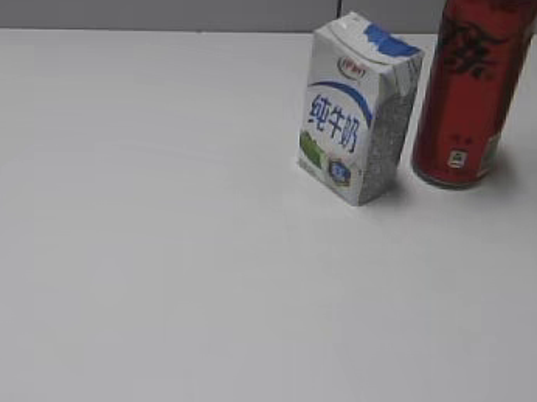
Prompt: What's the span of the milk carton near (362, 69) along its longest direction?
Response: 0.108 meters

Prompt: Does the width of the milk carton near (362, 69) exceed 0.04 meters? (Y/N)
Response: Y

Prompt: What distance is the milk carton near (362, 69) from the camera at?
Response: 0.444 meters

